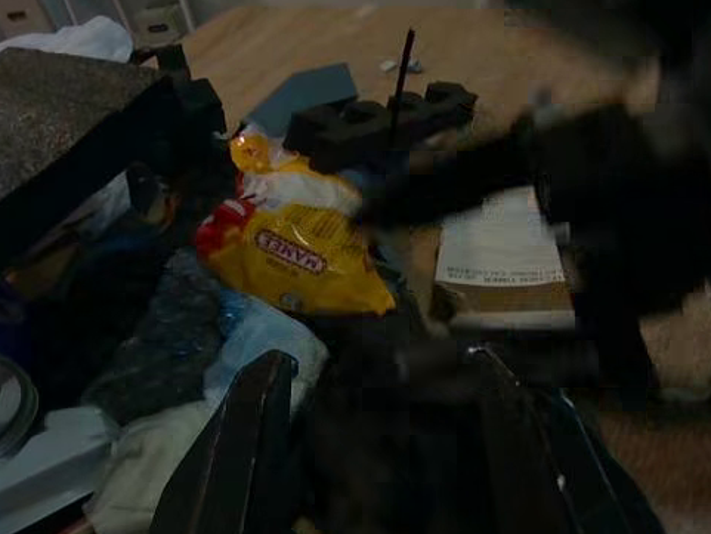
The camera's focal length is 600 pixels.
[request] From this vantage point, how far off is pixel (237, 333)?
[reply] 9.0 in
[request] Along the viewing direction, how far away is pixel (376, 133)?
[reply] 12.4 in
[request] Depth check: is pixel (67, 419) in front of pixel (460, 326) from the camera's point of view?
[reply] yes
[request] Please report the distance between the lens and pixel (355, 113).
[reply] 13.4 in
